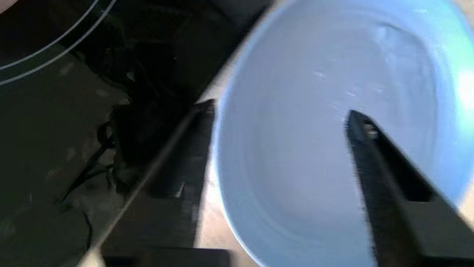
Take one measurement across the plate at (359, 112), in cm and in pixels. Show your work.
Actual span ≈ 20.7 cm
Opposite edges: (232, 230), (464, 16)
Span in the image = √((464 - 232)² + (230 - 16)²) = 316 px
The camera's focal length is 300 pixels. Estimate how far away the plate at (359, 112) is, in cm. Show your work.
Depth = focal length × actual span / span in the image = 300 × 20.7 / 316 = 19.7 cm
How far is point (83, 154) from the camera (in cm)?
16.6
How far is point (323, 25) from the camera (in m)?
0.193
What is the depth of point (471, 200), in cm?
29.5
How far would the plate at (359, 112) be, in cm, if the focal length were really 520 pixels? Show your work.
Depth = focal length × actual span / span in the image = 520 × 20.7 / 316 = 34.1 cm
